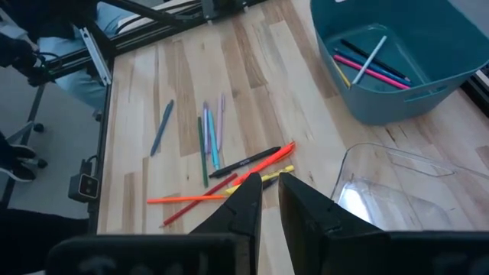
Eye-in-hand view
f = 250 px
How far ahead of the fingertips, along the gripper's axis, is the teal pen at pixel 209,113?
Something like 430 millimeters.
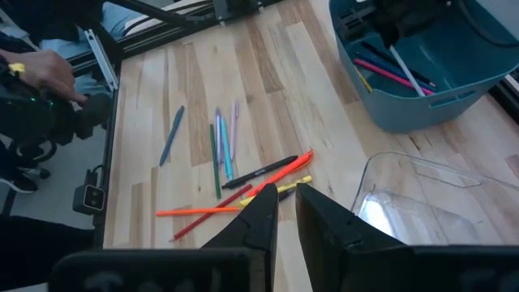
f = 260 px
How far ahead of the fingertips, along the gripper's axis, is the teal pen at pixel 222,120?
Something like 431 millimeters.
